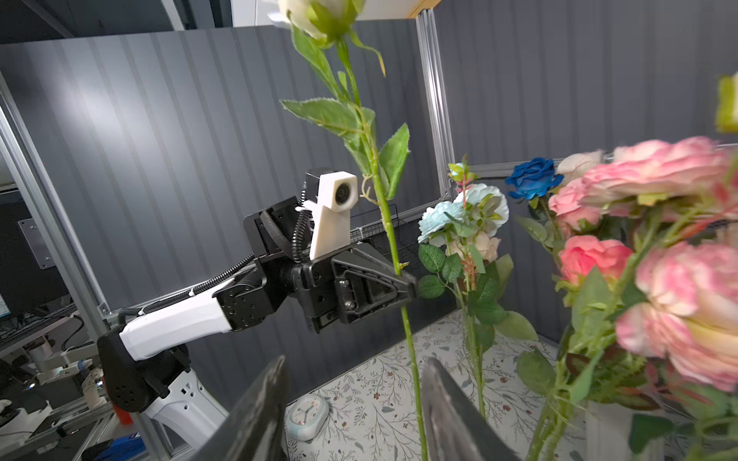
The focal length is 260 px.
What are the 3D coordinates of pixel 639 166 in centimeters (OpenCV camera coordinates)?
(17.3, -3.3, 15.7)

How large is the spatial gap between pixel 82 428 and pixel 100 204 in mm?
807

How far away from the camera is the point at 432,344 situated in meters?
0.816

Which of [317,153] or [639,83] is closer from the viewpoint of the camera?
[639,83]

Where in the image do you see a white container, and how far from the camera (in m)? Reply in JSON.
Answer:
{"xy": [602, 427], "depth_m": 0.370}

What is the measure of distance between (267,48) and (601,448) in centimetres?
97.4

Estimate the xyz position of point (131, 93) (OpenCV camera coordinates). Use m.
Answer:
(-0.494, -0.272, 0.570)

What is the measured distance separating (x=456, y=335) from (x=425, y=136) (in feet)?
2.036

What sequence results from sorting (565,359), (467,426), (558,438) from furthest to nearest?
(558,438)
(565,359)
(467,426)

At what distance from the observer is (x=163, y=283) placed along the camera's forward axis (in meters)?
0.637

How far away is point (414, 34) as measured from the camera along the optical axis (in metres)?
0.816

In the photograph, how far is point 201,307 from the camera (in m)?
0.343

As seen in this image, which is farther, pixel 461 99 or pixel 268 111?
pixel 461 99

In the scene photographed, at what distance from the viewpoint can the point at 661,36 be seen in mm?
414

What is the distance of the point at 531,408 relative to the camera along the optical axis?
1.847 ft

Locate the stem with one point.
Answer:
(414, 371)

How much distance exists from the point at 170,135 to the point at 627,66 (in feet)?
3.048

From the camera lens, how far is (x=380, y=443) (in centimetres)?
57.3

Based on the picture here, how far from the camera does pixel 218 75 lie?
0.625 meters
